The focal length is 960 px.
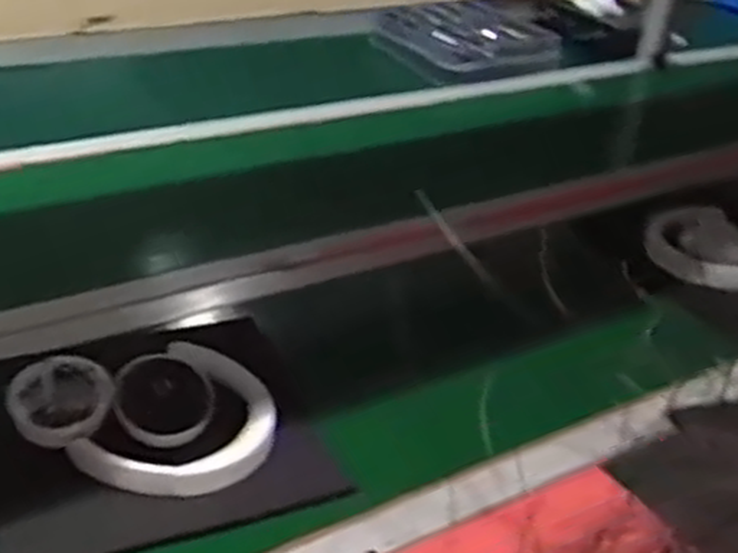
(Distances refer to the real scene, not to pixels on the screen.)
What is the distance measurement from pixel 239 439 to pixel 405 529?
145mm

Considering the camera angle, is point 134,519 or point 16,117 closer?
point 134,519

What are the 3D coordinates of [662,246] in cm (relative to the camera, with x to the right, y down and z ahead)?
(33.7, -3.4, 110.4)

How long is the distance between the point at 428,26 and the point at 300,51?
0.259 metres

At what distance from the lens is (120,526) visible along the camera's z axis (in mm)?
798

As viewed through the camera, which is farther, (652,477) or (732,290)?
(732,290)

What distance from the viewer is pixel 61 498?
80.0 centimetres

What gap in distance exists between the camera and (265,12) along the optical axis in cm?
49.8

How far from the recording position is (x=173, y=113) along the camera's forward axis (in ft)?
6.232

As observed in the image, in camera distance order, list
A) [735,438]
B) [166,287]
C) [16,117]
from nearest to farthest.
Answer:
[735,438] < [166,287] < [16,117]

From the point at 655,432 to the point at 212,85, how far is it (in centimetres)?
127.6

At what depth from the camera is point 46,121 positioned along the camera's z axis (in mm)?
1562

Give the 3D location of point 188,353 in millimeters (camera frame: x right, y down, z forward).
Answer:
(-158, 67, 838)

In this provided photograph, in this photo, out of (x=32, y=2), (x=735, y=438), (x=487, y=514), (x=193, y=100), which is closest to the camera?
(x=32, y=2)

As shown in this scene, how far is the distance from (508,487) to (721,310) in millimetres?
462

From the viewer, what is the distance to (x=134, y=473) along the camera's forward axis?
28.53 inches

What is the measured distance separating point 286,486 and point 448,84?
3.578 ft

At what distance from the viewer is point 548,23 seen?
178.5 centimetres

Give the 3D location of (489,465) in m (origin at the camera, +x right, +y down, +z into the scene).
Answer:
(0.100, 0.157, 0.799)

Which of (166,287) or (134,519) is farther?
(166,287)

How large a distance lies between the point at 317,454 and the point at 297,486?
0.101ft

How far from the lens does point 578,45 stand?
190.4 cm

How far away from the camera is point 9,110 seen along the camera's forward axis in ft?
4.976
